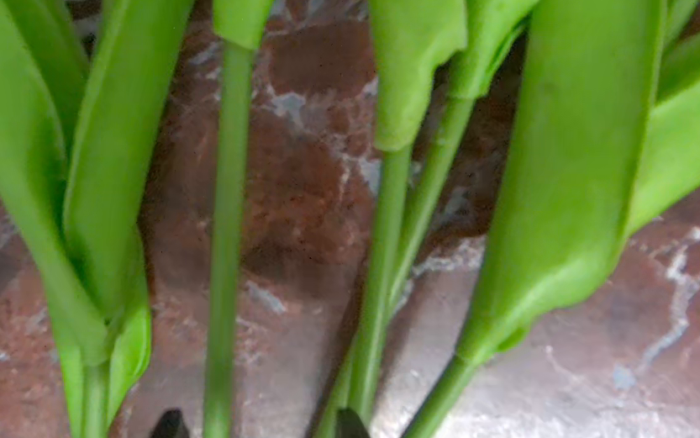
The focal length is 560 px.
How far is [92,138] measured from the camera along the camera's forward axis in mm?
86

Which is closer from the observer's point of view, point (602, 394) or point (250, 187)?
point (250, 187)

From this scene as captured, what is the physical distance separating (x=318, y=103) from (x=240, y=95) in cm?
2.3

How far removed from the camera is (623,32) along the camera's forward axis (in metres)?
0.09

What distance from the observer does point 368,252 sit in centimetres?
11.8

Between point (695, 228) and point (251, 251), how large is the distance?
0.09m

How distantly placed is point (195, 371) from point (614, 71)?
95 millimetres

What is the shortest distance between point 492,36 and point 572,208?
29mm

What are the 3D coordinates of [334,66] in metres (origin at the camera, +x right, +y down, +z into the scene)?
(-0.003, -0.027, 0.106)

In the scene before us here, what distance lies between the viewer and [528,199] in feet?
0.33

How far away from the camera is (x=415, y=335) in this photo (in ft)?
0.41

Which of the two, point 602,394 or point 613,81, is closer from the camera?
point 613,81

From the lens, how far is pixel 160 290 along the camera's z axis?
0.382 ft

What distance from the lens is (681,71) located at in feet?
0.31

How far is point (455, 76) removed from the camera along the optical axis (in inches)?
3.96

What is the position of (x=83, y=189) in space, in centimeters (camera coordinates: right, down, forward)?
(-4.4, -0.5, 8.9)

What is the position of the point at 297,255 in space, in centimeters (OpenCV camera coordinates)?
(-1.1, 0.6, 11.7)

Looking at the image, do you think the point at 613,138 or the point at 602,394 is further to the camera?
the point at 602,394

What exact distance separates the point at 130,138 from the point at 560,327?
9.2 centimetres

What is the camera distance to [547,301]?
0.10m

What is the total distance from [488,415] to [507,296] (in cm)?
3.9
